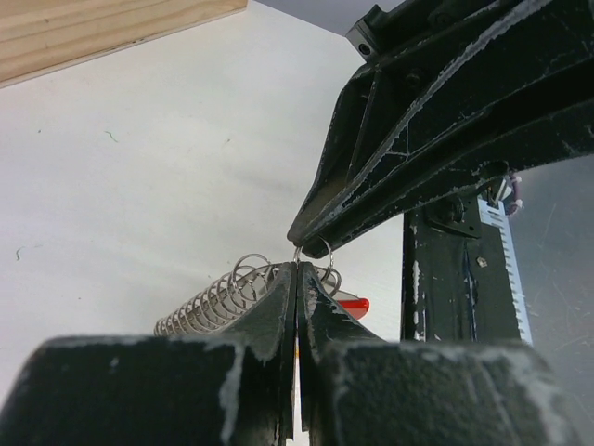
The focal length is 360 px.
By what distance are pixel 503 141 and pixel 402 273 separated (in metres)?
0.255

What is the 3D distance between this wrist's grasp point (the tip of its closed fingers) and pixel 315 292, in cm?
4.1

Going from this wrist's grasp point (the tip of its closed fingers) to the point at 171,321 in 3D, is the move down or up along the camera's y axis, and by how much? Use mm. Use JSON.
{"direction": "down", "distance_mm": 51}

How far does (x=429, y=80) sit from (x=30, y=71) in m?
0.386

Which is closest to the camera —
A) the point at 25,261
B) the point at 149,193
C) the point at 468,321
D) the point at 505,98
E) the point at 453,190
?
the point at 505,98

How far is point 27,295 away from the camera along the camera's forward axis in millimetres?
246

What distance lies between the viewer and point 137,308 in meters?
0.263

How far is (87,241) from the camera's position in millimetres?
279

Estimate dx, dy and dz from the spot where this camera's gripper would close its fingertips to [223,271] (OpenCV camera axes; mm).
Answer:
(-63, 22, 149)

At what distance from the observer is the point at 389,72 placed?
0.475 feet

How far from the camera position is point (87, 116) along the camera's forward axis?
34.6 cm

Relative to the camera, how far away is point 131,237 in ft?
0.957

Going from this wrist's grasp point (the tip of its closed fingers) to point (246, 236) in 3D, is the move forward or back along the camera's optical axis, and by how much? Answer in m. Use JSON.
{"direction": "forward", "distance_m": 0.175}

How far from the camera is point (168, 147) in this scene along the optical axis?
35.4cm

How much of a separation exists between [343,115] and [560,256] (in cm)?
40.6

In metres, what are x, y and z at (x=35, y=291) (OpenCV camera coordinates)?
(-0.186, 0.048, 0.249)

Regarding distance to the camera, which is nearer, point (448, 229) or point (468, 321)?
point (468, 321)

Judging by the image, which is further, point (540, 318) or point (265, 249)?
point (540, 318)

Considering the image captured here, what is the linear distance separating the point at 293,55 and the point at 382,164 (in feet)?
1.454

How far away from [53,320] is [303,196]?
23.2 cm

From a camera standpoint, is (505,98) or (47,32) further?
(47,32)

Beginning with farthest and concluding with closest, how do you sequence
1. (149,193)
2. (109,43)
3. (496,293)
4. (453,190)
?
(109,43)
(496,293)
(149,193)
(453,190)

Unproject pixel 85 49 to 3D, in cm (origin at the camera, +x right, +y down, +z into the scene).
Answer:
(-22.9, -18.2, 37.8)

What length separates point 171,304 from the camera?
27.2 centimetres

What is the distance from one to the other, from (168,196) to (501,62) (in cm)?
28.4

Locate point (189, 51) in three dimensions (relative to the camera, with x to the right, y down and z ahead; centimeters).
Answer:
(-14.1, -21.3, 44.8)

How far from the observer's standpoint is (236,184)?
35.4cm
